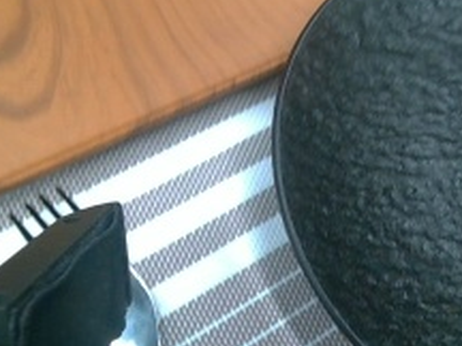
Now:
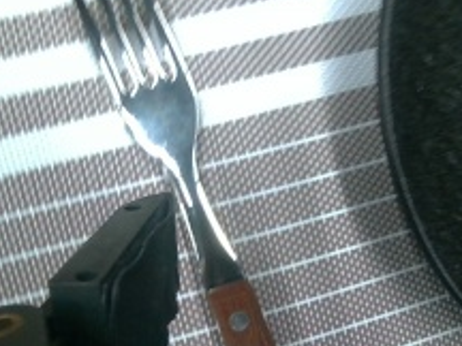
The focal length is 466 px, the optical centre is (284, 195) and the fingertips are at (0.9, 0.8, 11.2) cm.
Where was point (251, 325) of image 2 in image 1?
out of view
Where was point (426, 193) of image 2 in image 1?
[360, 315]
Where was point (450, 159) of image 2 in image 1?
[370, 280]
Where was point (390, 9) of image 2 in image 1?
[282, 184]
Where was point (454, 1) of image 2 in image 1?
[330, 161]
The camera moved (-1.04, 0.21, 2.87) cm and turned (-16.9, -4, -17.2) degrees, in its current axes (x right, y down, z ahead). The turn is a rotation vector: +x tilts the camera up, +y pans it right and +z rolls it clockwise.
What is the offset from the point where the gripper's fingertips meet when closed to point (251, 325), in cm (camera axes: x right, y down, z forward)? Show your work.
Match in image 1: out of view, so can't triangulate
Depth ≈ 14.2 cm
Right of the camera = (x − centre x) × depth / focal length = (251 − 284) × 14.2 / 466 = -1.0 cm
Down from the camera = (y − centre y) × depth / focal length = (325 − 195) × 14.2 / 466 = 4.0 cm
Offset = (right, down, depth) − fingertips = (-1.0, 4.0, 14.2) − (0.9, 0.8, 11.2) = (-1.9, 3.2, 3.0) cm
Is that point where the fingertips would close? no
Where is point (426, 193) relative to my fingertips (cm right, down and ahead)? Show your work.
Match in image 1: (360, 315)
Lens distortion: small
With the camera's turn undone = (360, 315) rotated by (16.9, 4, 17.2) degrees = (372, 199)
Parallax in x = 372 − 426 = -54 px
Pixels from centre = 372 − 284 = 88 px
Depth = (focal length × move right − pixels from centre × move ahead) / parallax = (466 × (-1.04) − 88 × 2.87) / (-54) = (-484.64 − 252.56) / (-54) = -737.2 / (-54) = 13.7 cm
Right of the camera = (x − centre x) × depth / focal length = (426 − 284) × 13.7 / 466 = 4.2 cm
Down from the camera = (y − centre y) × depth / focal length = (193 − 195) × 13.7 / 466 = -0.1 cm
Offset = (right, down, depth) − fingertips = (4.2, -0.1, 13.7) − (0.9, 0.8, 11.2) = (3.3, -0.9, 2.5) cm
Is that point where the fingertips would close? no
